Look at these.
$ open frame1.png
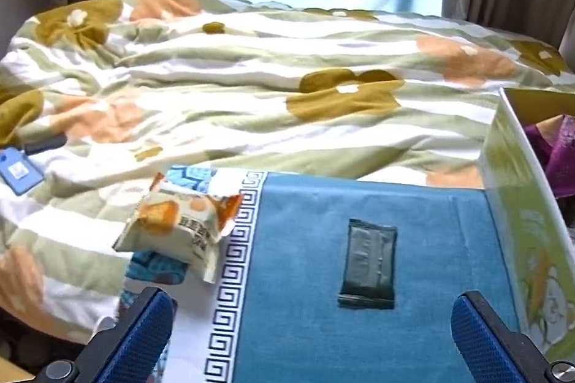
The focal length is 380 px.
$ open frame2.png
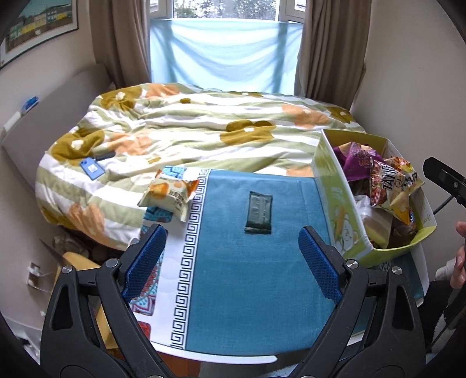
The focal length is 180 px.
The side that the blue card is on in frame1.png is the left.
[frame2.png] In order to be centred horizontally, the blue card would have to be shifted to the right.
